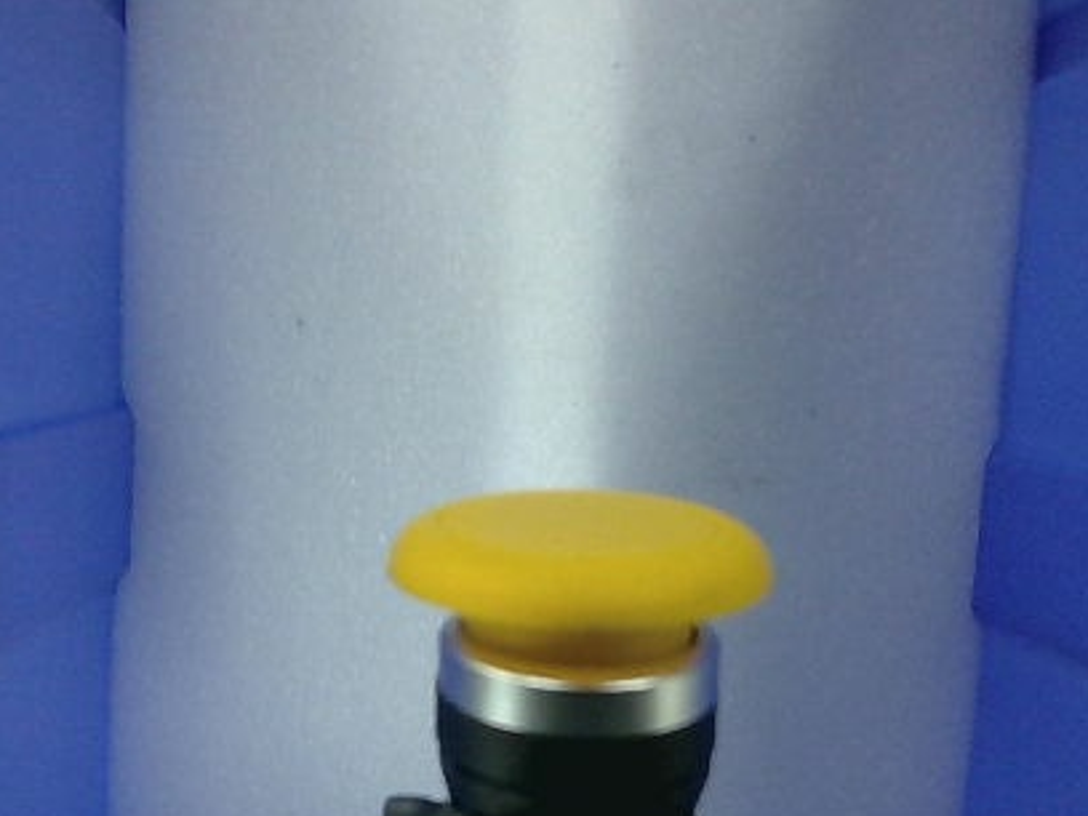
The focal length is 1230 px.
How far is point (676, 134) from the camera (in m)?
0.24
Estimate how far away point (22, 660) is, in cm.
20.6
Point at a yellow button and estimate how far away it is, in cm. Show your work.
Pixel: (558, 582)
Edges: (401, 584), (769, 584)
Span in the image = 769 − 401 = 368 px
Real span ≈ 4.1 cm
Distance from the camera = focal length × real span / span in the image = 1230 × 4.1 / 368 = 13.7 cm
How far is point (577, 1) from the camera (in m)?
0.24
